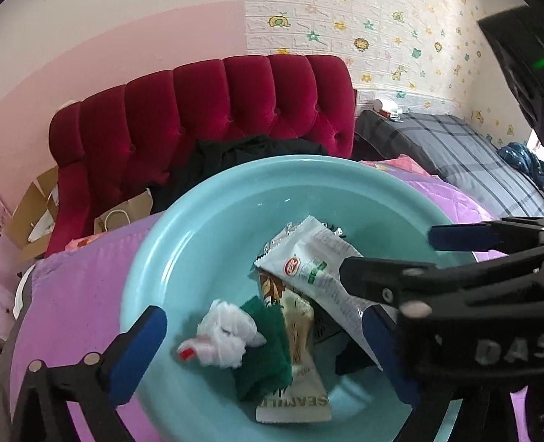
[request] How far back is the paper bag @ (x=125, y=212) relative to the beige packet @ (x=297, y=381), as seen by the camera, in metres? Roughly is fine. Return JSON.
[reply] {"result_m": 0.54}
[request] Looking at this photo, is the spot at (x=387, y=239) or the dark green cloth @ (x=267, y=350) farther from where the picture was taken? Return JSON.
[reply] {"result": "spot at (x=387, y=239)"}
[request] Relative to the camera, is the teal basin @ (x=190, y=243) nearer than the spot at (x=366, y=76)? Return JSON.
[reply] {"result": true}
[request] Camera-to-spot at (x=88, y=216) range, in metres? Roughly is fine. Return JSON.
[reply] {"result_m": 0.62}
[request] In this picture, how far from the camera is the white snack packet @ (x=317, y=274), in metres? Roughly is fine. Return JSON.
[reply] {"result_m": 0.18}
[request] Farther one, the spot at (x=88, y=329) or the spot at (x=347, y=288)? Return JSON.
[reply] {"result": "spot at (x=88, y=329)"}
